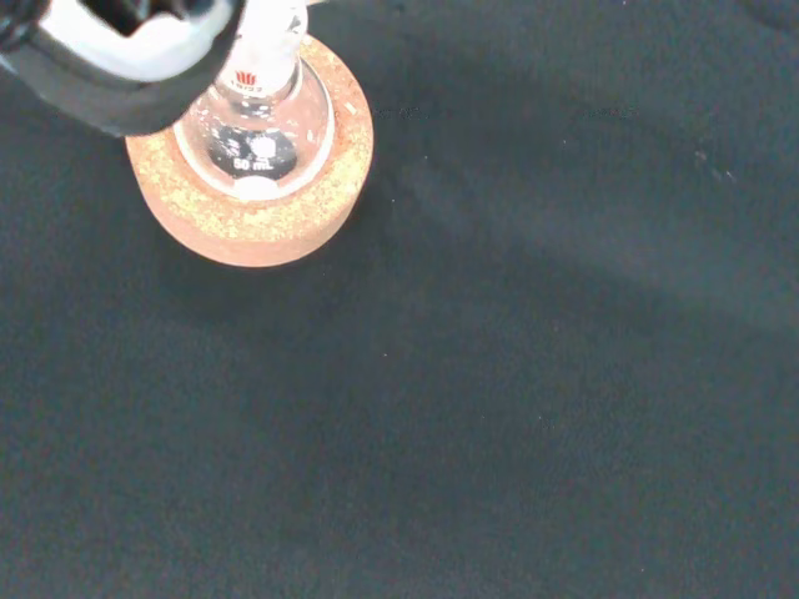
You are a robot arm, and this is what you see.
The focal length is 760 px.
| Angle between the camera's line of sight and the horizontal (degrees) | 73° |
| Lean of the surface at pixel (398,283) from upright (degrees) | 90° |
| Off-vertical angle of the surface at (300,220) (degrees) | 82° |
